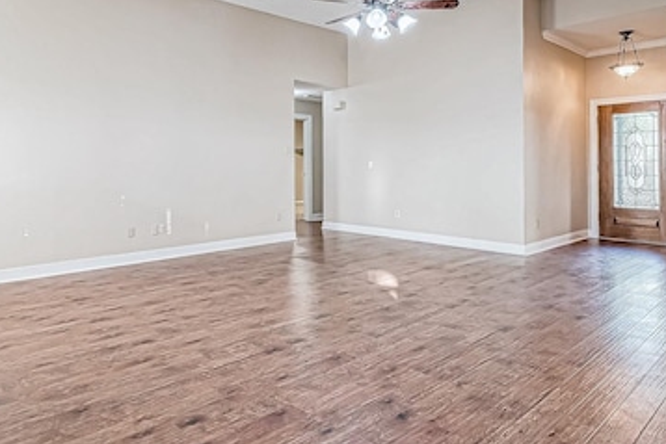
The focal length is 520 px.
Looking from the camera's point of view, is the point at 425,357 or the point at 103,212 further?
the point at 103,212

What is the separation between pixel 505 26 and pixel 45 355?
6.50 meters

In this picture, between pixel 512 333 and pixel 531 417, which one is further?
pixel 512 333

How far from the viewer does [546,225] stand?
7.76 m

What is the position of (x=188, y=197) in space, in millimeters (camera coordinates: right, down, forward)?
(-1875, -318, 6419)

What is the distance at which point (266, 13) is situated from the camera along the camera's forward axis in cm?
723

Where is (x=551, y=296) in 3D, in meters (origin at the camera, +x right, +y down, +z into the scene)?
(1.87, 0.61, 5.14)

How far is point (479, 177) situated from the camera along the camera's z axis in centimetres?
745

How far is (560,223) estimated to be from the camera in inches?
322

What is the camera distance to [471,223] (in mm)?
7599

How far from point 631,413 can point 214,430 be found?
198 cm

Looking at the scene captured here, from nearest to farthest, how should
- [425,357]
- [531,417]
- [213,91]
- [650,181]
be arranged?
[531,417]
[425,357]
[213,91]
[650,181]

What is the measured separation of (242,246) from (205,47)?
2.76m

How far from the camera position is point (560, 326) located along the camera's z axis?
13.9ft

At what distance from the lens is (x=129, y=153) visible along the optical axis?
18.8 feet

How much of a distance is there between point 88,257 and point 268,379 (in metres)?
3.44

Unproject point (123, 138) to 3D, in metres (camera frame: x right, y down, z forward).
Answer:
(-2.46, -0.98, 5.64)

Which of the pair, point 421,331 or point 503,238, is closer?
point 421,331

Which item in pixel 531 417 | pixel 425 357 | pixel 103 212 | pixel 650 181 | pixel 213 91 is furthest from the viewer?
pixel 650 181

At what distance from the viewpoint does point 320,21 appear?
7.77 metres

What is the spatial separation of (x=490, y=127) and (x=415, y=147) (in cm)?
117

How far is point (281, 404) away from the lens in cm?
271

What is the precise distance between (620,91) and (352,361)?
730 centimetres
